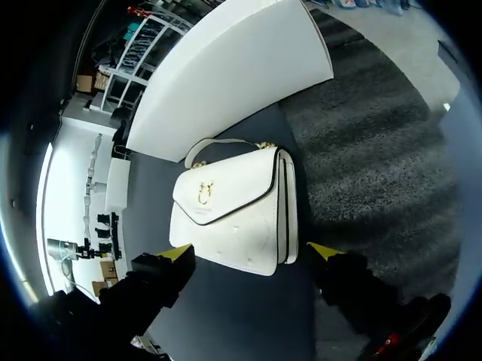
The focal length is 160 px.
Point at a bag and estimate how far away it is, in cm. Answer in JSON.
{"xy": [234, 215], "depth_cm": 16.0}
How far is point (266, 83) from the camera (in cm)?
19.6
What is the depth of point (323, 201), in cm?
16.9
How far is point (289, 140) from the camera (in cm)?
20.4
